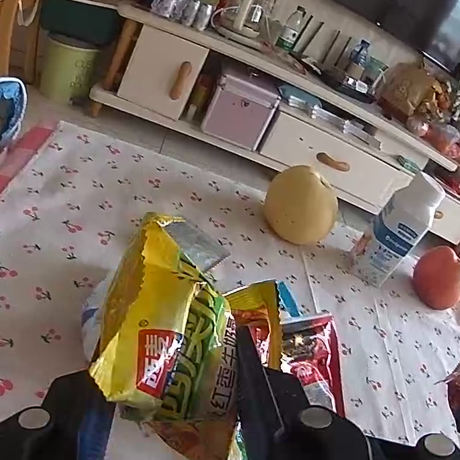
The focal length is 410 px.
gripper opening for the yellow round fruit ... 3.2 in
distance from camera to the crushed white plastic bottle located at (405, 219) ... 15.2 in
camera range to the yellow round fruit ... 15.8 in
point-to-point distance the crushed white plastic bottle located at (405, 219)–the yellow round fruit located at (300, 201) ... 4.6 in
